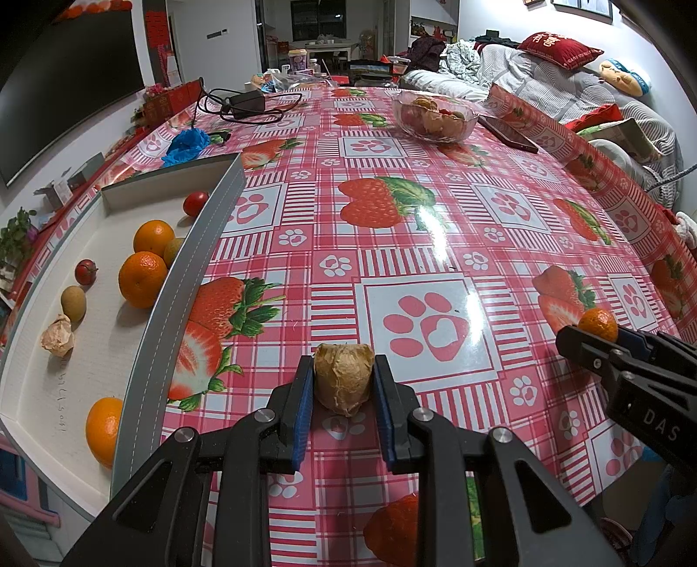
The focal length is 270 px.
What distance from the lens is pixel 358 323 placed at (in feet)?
0.47

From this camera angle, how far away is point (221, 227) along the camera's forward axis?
18.9cm

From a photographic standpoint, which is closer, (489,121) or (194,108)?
(489,121)

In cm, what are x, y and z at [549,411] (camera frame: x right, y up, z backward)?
(11.5, -6.3, -10.5)

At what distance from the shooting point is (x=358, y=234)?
18.6cm

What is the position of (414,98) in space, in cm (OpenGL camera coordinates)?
(10.9, 30.2, -31.3)

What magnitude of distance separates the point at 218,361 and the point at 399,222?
0.511ft

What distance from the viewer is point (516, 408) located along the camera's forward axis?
109 millimetres

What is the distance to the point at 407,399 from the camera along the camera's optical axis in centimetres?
8.4

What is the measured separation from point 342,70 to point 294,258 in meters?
5.54

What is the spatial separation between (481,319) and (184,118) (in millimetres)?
647

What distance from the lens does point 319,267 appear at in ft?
0.55

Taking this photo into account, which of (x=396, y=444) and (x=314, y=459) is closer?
(x=396, y=444)

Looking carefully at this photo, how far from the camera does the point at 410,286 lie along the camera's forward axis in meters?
0.16

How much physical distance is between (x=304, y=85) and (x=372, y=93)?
0.42 metres

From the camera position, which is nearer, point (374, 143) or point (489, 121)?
point (374, 143)

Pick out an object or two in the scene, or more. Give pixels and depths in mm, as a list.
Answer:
- worktop (392, 244): 179 mm
- papery husked fruit (344, 377): 99 mm

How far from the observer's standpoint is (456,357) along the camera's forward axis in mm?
129
